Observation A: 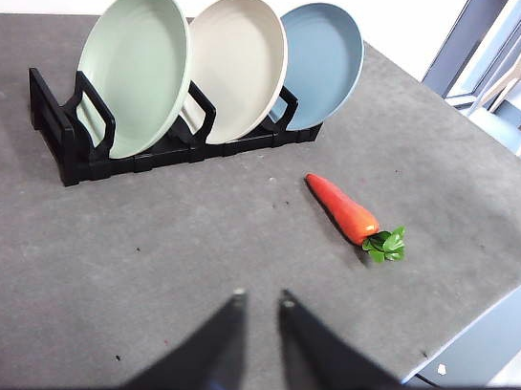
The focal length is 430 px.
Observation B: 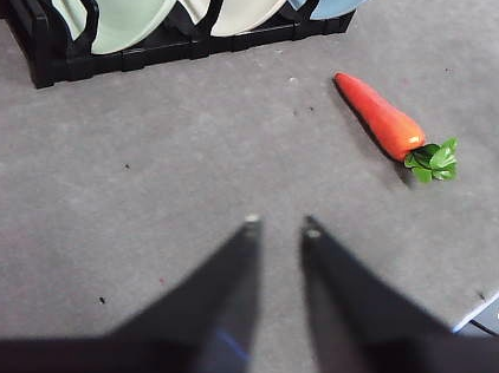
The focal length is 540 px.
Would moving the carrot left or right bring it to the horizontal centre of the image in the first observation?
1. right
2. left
2.

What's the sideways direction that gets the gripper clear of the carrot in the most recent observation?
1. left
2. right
1.

